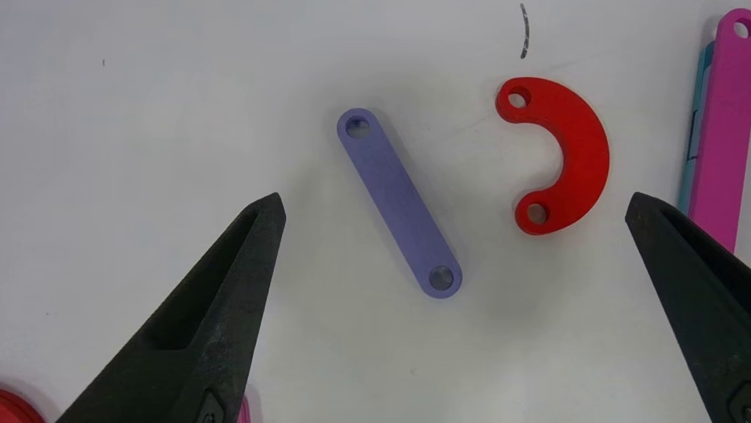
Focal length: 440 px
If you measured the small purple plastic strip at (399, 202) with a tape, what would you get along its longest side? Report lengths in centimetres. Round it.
9
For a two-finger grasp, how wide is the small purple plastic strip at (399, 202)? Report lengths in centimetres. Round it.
2
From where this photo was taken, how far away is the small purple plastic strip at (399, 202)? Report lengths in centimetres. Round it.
18
